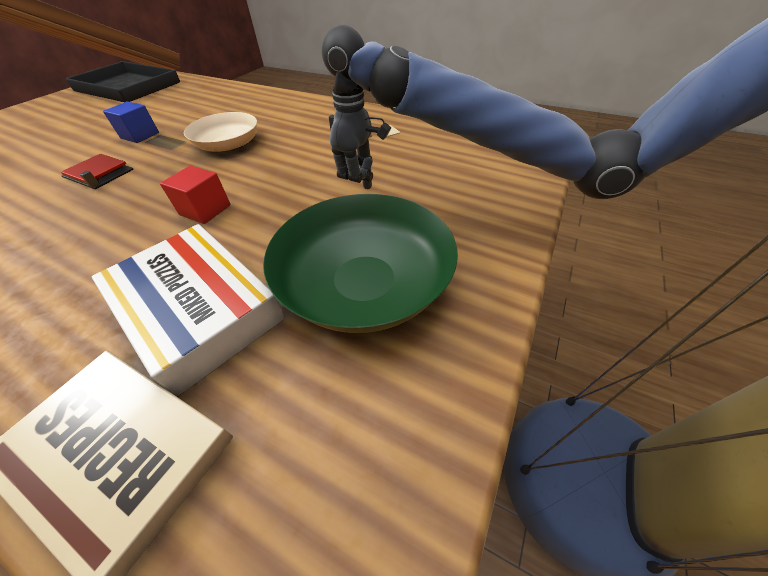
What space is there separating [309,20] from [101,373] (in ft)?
16.600

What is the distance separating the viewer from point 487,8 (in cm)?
321.0

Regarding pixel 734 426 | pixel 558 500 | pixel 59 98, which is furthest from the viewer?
pixel 59 98

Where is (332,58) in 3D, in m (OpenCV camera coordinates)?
(-0.086, -0.384, 0.535)

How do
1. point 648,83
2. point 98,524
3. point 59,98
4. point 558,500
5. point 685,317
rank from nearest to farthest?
point 98,524 → point 558,500 → point 59,98 → point 685,317 → point 648,83

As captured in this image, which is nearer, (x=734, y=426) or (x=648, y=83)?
(x=734, y=426)

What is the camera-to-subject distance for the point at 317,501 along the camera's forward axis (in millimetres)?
394

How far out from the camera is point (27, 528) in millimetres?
384

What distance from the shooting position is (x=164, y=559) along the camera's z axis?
1.186ft

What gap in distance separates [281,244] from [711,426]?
1099 mm

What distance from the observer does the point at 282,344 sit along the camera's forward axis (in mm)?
541

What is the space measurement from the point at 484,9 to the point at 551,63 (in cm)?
87.0

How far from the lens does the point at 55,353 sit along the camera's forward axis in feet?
1.779

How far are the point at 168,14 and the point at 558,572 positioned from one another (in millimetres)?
5512

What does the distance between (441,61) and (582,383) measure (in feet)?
12.524

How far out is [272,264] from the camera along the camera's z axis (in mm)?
570

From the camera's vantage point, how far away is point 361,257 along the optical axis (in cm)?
66.5

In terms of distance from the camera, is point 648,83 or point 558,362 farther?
point 648,83

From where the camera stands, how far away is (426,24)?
353.3 cm

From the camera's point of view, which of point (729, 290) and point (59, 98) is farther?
point (729, 290)

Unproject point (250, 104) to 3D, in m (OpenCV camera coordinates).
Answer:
(-0.528, -0.726, 1.264)

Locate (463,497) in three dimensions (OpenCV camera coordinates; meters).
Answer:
(0.098, 0.257, 0.392)

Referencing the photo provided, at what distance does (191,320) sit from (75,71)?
419.1 cm
